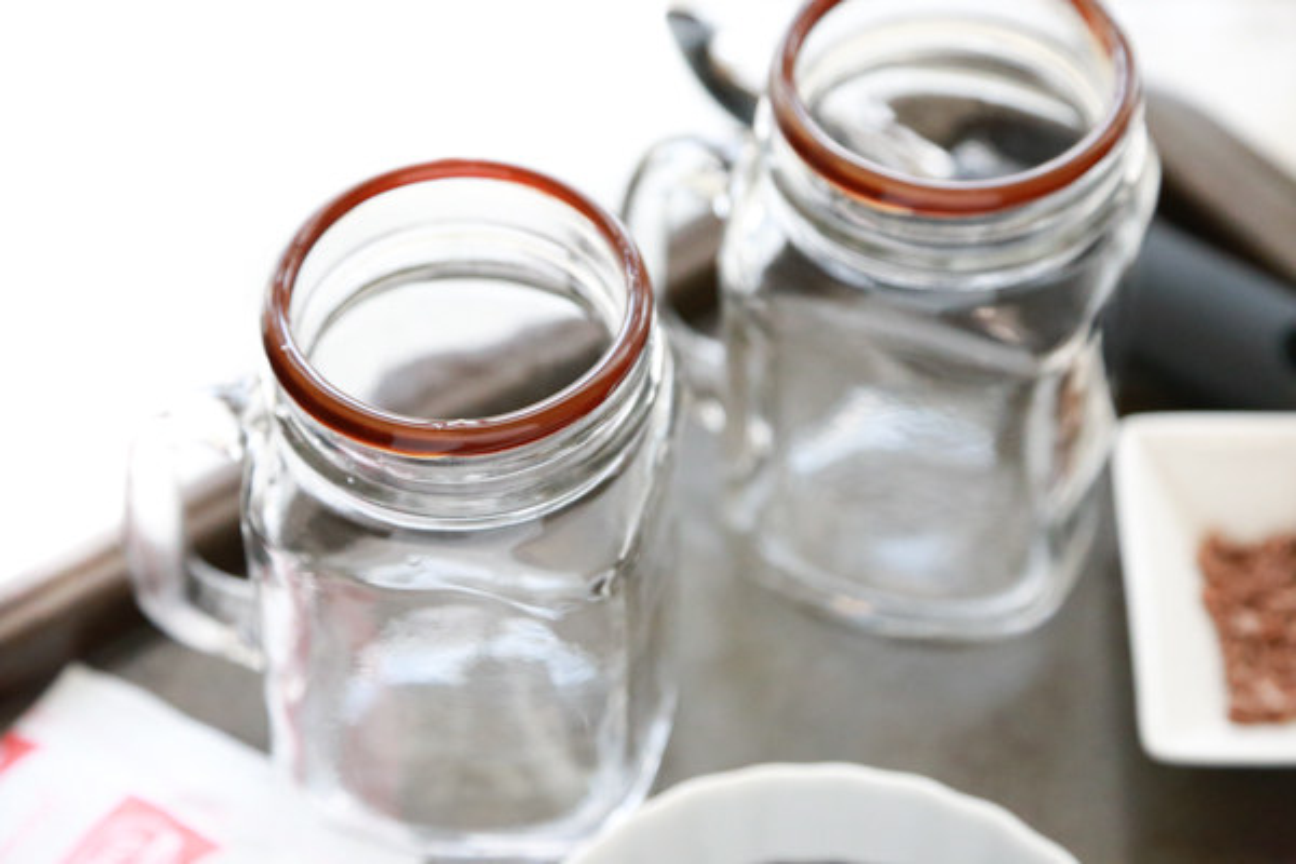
est. length of the glass jar base @ 929,610: 6.7 cm.
estimated width of the brown rim of glass @ 452,428: 6.5 cm.
